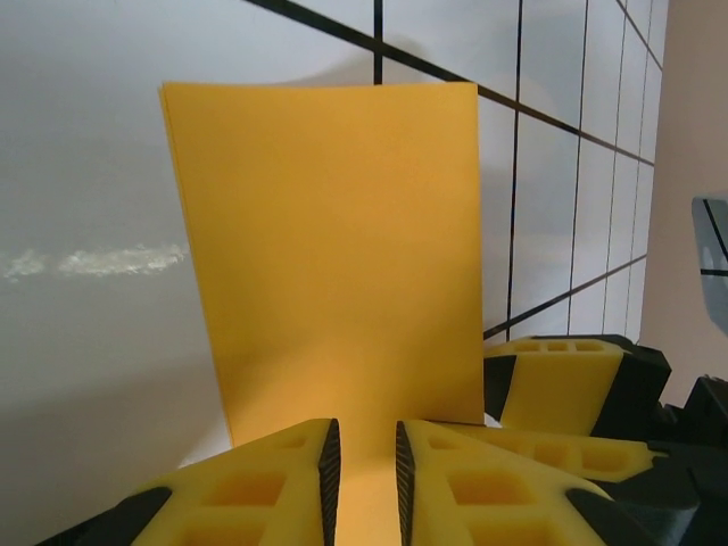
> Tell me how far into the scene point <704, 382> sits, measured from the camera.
around 144 mm
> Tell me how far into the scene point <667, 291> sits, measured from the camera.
around 556 mm
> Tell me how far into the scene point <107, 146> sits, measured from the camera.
around 75 mm
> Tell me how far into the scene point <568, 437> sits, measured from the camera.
around 118 mm
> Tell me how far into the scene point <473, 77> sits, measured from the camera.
around 168 mm
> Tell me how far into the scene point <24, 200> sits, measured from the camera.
around 67 mm
